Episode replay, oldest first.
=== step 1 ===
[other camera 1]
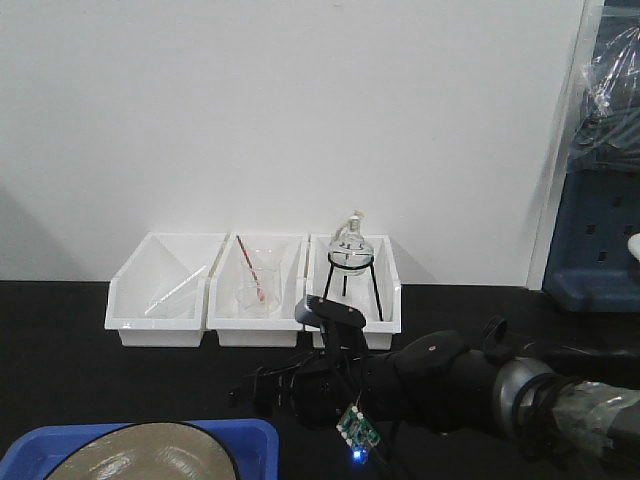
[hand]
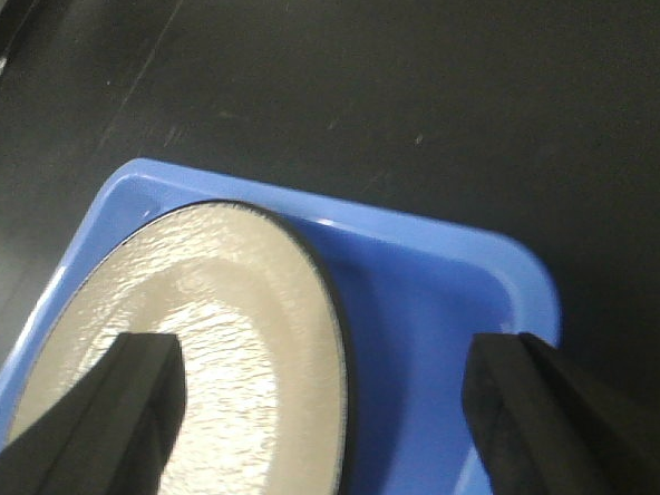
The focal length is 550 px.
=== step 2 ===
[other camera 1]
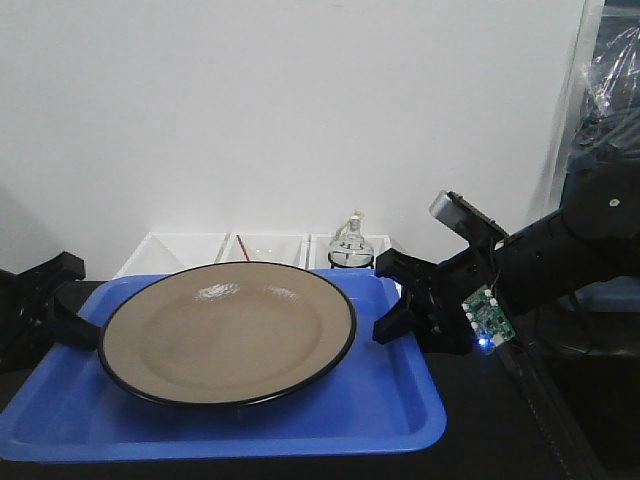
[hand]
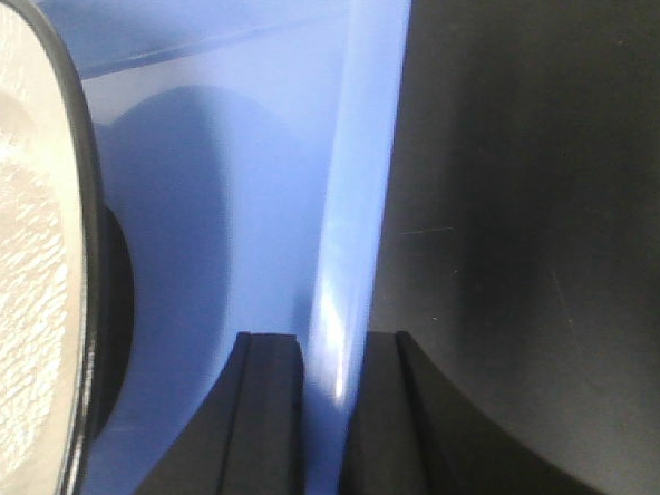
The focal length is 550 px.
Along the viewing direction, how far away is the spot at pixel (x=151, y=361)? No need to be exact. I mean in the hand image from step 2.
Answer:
I'd say 19 centimeters.
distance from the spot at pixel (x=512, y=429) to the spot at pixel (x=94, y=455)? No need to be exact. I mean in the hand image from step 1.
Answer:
roughly 6 centimeters
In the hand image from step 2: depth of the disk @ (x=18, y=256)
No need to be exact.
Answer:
Roughly 19 centimeters from the viewpoint.
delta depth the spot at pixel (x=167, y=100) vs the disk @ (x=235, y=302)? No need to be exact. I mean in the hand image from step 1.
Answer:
18 centimeters, approximately.
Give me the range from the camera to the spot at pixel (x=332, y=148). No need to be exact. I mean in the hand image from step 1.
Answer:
The camera is 33 centimeters from the spot at pixel (x=332, y=148).
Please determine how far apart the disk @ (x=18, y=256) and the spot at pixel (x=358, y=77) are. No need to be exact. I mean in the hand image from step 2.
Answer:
Best guess: 15 centimeters.
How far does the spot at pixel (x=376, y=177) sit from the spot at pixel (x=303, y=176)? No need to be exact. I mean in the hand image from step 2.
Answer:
Roughly 6 centimeters in a straight line.
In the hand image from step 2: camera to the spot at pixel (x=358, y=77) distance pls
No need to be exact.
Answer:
Its depth is about 10 centimeters.
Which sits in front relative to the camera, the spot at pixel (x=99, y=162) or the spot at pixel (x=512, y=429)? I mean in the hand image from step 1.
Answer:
The spot at pixel (x=512, y=429) sits closer.
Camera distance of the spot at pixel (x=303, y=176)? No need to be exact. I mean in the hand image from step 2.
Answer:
The camera is 16 centimeters from the spot at pixel (x=303, y=176).
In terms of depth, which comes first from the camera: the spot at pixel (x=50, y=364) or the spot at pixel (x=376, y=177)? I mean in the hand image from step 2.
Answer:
Closer: the spot at pixel (x=376, y=177)
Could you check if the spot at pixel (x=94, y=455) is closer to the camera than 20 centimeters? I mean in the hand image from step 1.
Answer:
Yep.
